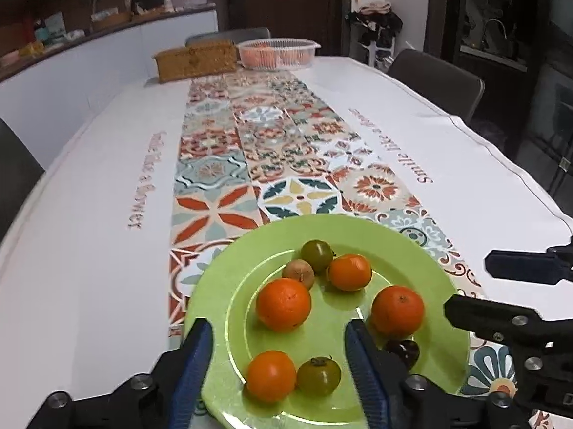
> Which of the two, the large orange near column 283, row 305 or the white slotted basket near column 267, row 55, is further from the camera? Return JSON.
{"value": "white slotted basket"}
> need distance the large orange near column 283, row 305 to the wicker box near column 215, row 57
[inches] Roughly is fine. Return JSON.
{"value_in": 34}
> Depth estimate for the wicker box near column 215, row 57, please. [inches] Roughly is fine. Return JSON.
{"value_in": 30}
> teleop here, will the large orange near column 283, row 305 fit between the pads at 0.7 inches open? Return JSON.
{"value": false}
